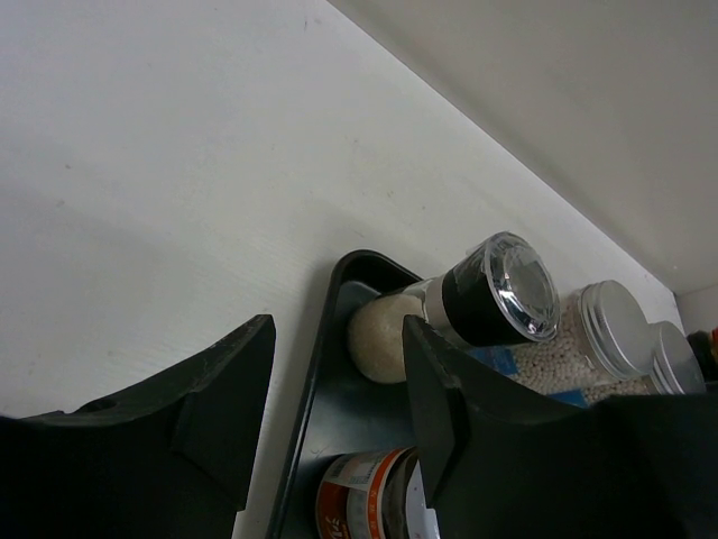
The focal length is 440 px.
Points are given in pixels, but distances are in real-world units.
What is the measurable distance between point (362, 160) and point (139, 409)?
36.2 centimetres

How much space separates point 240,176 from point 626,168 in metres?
0.57

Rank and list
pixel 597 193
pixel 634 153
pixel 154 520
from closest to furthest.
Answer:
pixel 154 520
pixel 634 153
pixel 597 193

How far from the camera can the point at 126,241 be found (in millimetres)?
250

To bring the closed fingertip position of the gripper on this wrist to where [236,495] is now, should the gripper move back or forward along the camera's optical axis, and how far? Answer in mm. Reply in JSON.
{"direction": "back", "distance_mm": 44}

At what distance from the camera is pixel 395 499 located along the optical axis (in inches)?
7.90

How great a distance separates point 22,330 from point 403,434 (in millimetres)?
240

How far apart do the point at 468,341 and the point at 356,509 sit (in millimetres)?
107

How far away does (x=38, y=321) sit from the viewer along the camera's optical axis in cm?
21.1

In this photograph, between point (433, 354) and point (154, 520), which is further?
point (433, 354)

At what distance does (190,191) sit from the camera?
28.6 centimetres

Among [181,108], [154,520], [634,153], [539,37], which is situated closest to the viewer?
[154,520]

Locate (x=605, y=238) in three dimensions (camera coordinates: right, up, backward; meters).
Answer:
(0.411, 0.060, -0.700)

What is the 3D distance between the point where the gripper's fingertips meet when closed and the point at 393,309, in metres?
0.14

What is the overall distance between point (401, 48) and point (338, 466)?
472 mm

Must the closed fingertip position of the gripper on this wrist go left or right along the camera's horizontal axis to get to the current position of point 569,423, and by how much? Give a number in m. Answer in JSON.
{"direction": "right", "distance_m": 0.026}

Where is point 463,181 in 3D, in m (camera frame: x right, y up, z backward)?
(0.129, 0.108, -0.499)

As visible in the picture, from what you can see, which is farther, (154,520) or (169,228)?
(169,228)

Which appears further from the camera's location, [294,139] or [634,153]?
[634,153]

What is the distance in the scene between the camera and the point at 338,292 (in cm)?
30.1

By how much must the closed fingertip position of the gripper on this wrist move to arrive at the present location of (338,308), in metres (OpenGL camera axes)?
(-0.004, -0.007, -0.172)

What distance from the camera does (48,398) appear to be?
20.2 centimetres

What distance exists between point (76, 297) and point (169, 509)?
0.19 metres

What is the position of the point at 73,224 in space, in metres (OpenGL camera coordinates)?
(-0.151, 0.028, -0.237)

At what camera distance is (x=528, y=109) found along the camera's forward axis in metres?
0.57

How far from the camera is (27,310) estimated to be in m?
0.21

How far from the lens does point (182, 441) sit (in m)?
0.07
